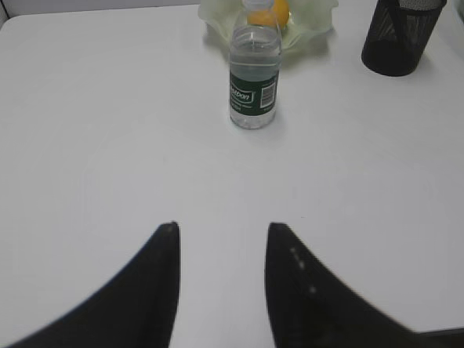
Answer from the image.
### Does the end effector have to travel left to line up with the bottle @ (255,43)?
no

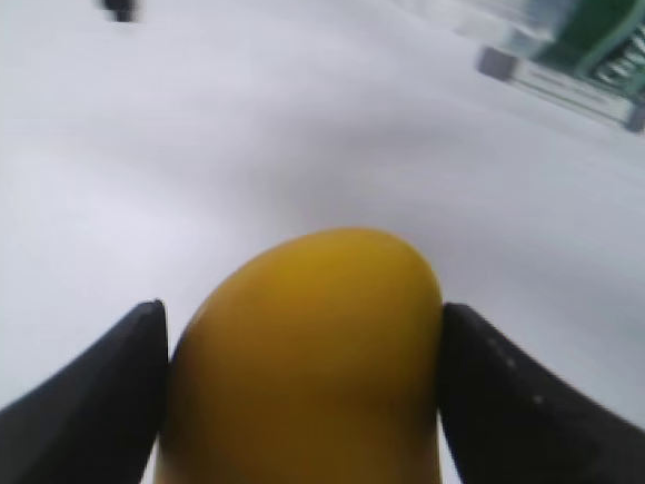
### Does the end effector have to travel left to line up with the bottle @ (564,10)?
no

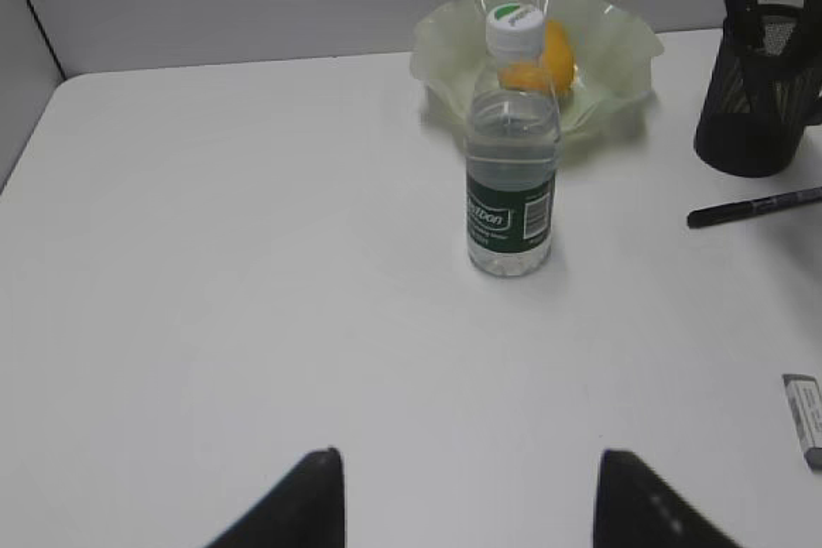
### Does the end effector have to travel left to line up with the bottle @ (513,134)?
no

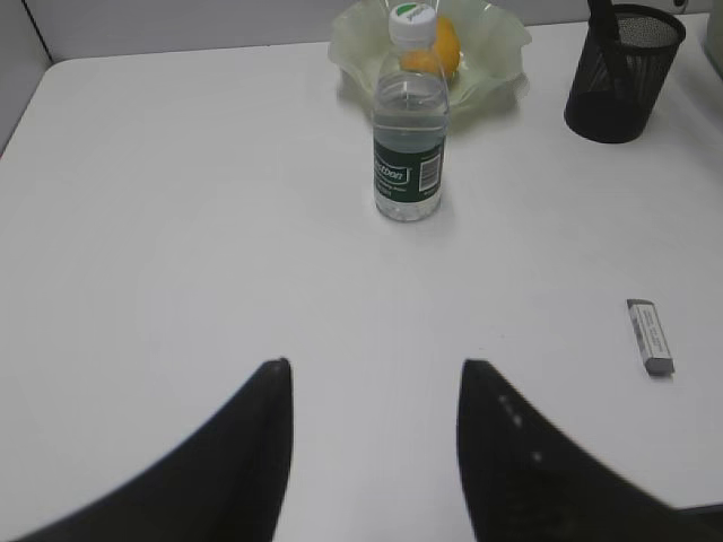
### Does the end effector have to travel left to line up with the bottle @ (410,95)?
no

